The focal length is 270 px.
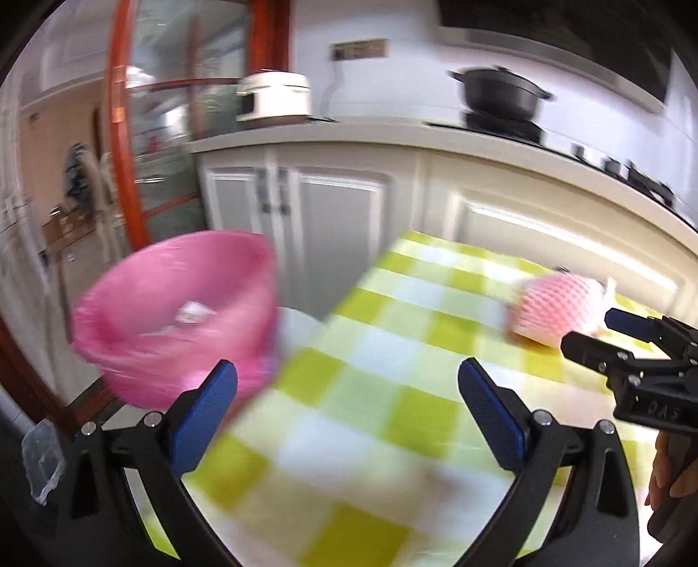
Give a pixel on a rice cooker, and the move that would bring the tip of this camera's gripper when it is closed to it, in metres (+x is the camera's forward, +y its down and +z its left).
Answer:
[274, 100], offset (0.613, -0.677, 0.255)

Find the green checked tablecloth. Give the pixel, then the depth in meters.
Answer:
[371, 414], 0.200 meters

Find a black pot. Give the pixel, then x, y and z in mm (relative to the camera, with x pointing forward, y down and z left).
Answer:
(501, 93), at (432, -453, -359)

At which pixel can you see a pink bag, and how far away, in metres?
[174,314], 0.338 metres

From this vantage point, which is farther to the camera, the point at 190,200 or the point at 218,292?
the point at 190,200

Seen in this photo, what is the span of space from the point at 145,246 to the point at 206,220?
343 millimetres

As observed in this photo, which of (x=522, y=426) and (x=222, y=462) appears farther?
(x=222, y=462)

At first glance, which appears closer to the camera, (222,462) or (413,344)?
(222,462)

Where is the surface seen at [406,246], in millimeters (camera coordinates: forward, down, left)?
(443, -68, -98)

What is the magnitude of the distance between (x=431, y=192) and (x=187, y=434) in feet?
1.691

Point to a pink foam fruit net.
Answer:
(554, 305)

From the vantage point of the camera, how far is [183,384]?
16.8cm

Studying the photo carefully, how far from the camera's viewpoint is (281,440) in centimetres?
17.8

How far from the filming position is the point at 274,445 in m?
0.175

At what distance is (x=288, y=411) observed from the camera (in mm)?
200

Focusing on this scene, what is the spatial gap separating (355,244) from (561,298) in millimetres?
475

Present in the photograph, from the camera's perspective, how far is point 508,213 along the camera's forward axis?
0.417 meters

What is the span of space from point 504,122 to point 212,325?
0.696 meters

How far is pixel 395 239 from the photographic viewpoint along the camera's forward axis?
0.569 m

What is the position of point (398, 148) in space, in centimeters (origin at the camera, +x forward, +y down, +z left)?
(45.6, -26.3, -9.6)

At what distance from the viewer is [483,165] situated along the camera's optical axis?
0.395 m

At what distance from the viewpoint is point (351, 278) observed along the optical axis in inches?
27.08

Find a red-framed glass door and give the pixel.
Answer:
(127,144)
